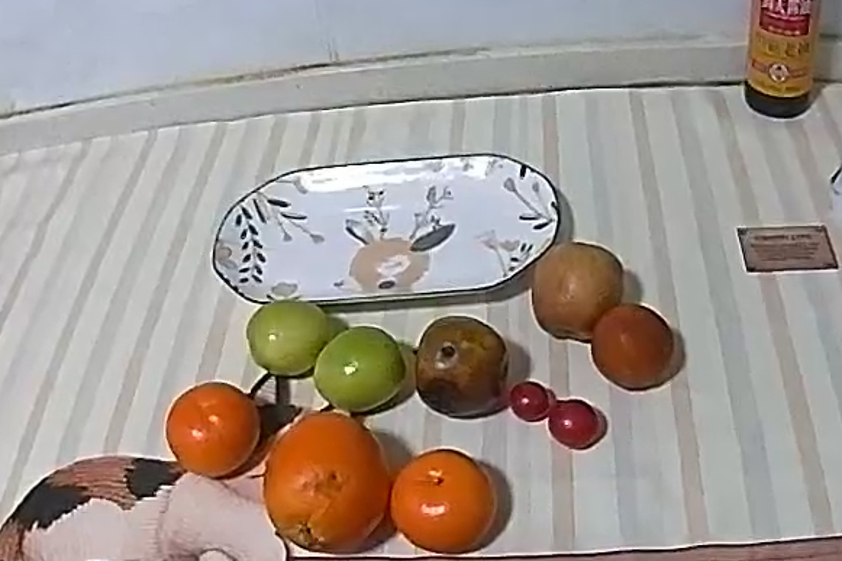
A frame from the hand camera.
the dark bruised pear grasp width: 6 cm
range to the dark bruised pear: 57 cm
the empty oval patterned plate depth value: 72 cm
